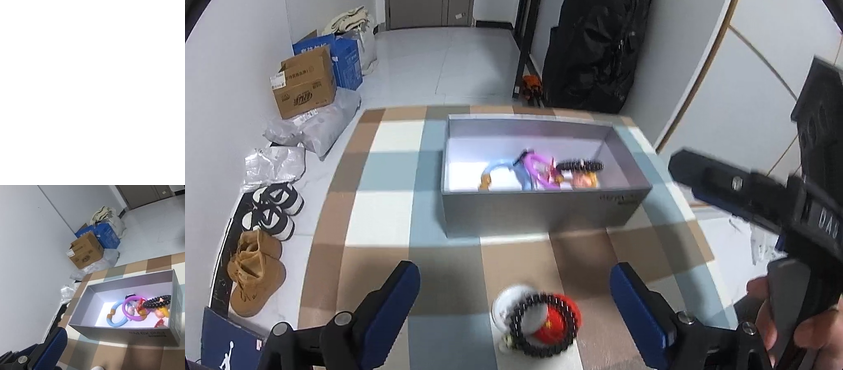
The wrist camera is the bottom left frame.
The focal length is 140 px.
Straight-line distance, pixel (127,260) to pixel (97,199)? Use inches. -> 46.4 inches.
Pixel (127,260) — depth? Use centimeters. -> 120.4 centimeters.
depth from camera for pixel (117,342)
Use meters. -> 0.218 meters.
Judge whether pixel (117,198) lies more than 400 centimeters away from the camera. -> No.
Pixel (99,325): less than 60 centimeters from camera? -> Yes.
